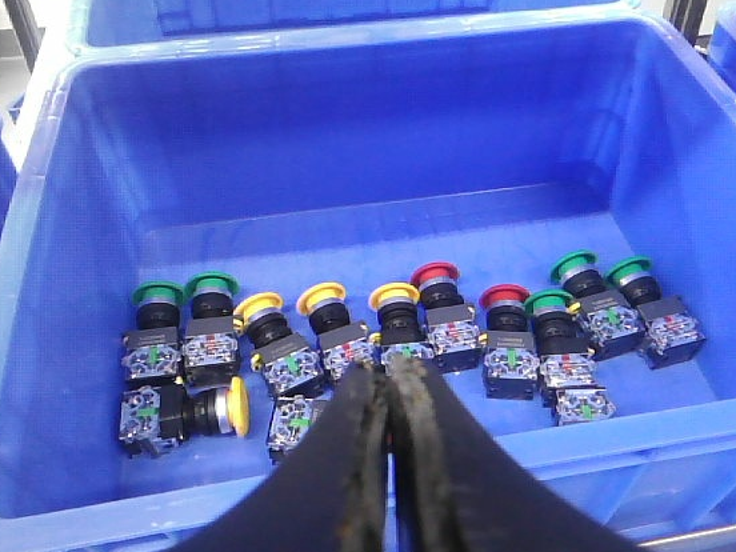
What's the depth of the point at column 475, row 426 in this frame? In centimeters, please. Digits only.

8.9

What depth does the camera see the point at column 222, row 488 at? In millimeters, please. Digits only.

252

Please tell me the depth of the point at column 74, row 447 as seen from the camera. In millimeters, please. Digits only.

347

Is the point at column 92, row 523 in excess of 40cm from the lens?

no

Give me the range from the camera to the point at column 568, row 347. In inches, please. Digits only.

17.5

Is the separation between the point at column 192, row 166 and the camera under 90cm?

yes

